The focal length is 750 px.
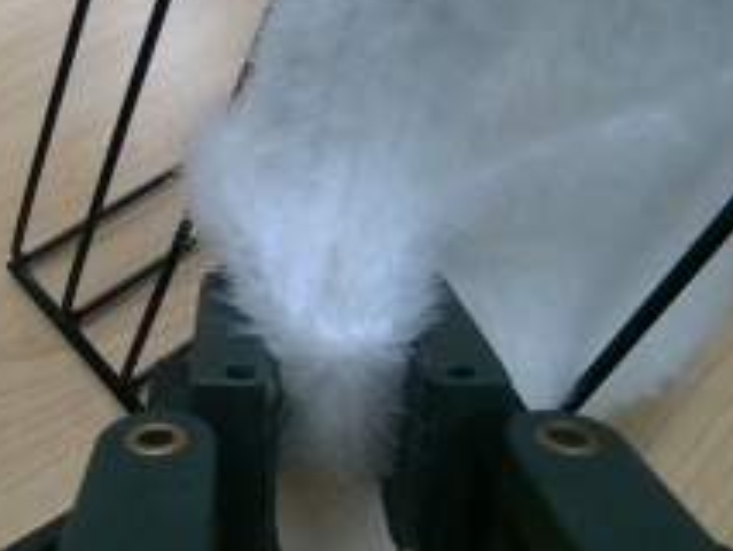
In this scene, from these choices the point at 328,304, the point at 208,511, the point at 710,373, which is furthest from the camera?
the point at 710,373

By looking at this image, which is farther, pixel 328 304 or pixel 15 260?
pixel 15 260

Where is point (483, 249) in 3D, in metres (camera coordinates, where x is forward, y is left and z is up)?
(0.116, -0.017, 0.004)

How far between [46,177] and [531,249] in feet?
0.66

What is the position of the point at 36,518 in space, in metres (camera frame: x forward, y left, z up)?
(0.188, 0.088, -0.065)

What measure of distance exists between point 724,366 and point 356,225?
0.20m

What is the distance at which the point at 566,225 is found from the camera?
122 millimetres

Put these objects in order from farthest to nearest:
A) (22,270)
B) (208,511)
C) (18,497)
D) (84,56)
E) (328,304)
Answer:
(84,56)
(22,270)
(18,497)
(328,304)
(208,511)

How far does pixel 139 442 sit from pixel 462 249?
2.34 inches

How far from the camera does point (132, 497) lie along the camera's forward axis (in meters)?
0.06

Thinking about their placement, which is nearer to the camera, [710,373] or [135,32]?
[710,373]

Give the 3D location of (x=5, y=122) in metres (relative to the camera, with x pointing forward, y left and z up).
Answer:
(0.274, 0.141, 0.060)

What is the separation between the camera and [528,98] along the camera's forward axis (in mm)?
109

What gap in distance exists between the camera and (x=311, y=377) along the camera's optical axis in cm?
8.8

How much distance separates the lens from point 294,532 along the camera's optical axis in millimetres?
102

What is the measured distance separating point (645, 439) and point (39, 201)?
0.692 feet

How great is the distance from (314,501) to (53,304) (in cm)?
15.8

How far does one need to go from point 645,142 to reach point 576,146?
0.01m

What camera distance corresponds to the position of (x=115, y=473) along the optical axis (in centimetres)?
6.4

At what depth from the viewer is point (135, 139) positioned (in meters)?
0.28

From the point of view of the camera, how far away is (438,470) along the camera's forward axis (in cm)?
8.1

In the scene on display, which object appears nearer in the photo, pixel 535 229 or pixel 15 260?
pixel 535 229

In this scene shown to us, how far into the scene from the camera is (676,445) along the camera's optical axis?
23.5 cm
